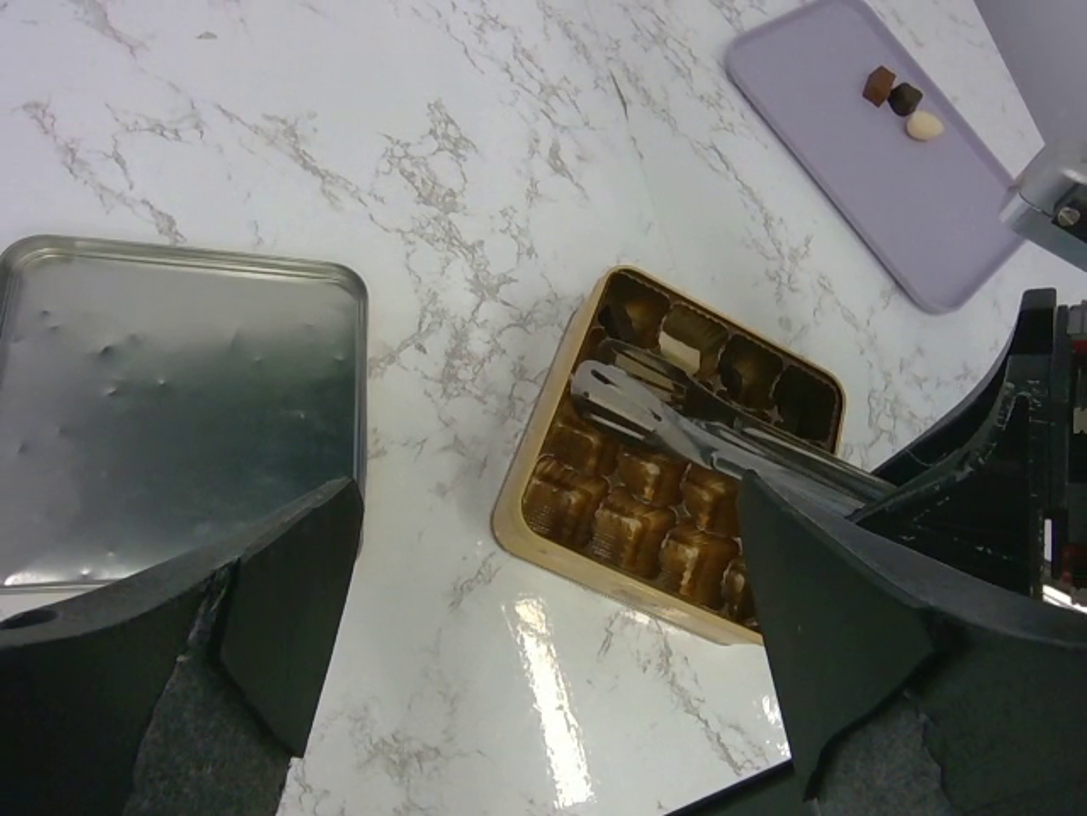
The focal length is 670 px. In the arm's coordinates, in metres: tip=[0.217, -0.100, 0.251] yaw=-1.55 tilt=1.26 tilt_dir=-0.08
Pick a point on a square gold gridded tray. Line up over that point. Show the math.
Square gold gridded tray: at (639, 526)
Going straight down, the gripper lands at: (415, 595)
Offset right in the picture ≈ 0.125 m
Offset up in the picture ≈ 0.040 m
Picture right, in the arm's axes = (cos(yaw), sin(yaw)) = (cos(-1.55), sin(-1.55)) = (0.021, -1.000)
Picture up, in the arm's axes = (-sin(yaw), cos(yaw)) = (1.000, 0.021)
Move = offset right · picture right + offset up · picture up = 0.125 · (0.021, -1.000) + 0.040 · (1.000, 0.021) = (0.043, -0.124) m
Goal = tip + move = (0.217, -0.100) + (0.043, -0.124) = (0.260, -0.224) m
Distance to move = √(0.043² + (-0.124)²) = 0.131 m
Lined up to begin with (within 0.02 m)? 0.131 ≥ 0.02, so no
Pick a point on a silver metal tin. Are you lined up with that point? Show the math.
Silver metal tin: at (182, 386)
Going straight down, the gripper lands at: (415, 595)
Offset right in the picture ≈ -0.133 m
Offset up in the picture ≈ 0.104 m
Picture right, in the arm's axes = (cos(yaw), sin(yaw)) = (cos(-1.55), sin(-1.55)) = (0.021, -1.000)
Picture up, in the arm's axes = (-sin(yaw), cos(yaw)) = (1.000, 0.021)
Move = offset right · picture right + offset up · picture up = -0.133 · (0.021, -1.000) + 0.104 · (1.000, 0.021) = (0.101, 0.135) m
Goal = tip + move = (0.217, -0.100) + (0.101, 0.135) = (0.318, 0.035) m
Distance to move = √(0.101² + 0.135²) = 0.169 m
Lined up (within 0.02 m)? 0.169 ≥ 0.02, so no
